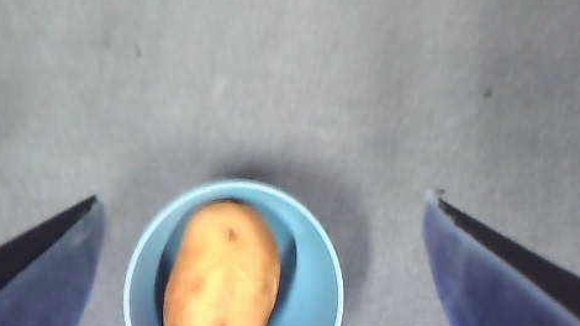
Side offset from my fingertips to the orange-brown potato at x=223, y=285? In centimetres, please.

Best guess: 2.5 cm to the left.

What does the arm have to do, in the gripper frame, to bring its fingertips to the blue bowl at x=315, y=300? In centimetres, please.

It's 2.6 cm to the right, 15.2 cm down and 14.4 cm forward in the gripper's frame.

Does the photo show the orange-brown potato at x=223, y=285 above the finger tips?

No.

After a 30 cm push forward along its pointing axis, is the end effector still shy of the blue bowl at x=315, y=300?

No.

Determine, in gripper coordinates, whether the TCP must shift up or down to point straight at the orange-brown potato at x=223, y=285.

Move down.

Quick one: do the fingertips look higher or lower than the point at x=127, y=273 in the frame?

The fingertips are higher in the frame.

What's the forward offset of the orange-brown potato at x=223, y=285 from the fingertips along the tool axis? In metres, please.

0.126 m ahead.

